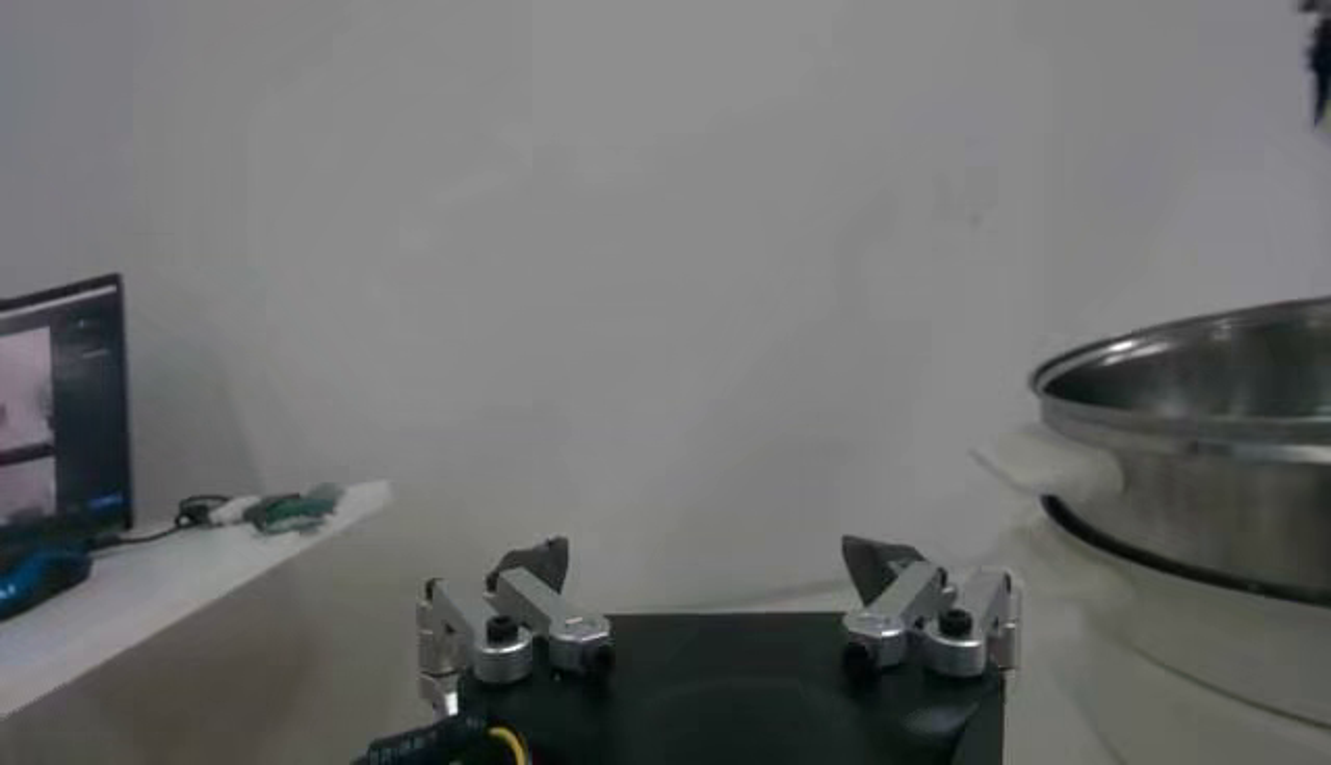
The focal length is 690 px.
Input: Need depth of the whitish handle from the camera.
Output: Its depth is about 344 mm.
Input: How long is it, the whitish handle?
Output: 70 mm or so.
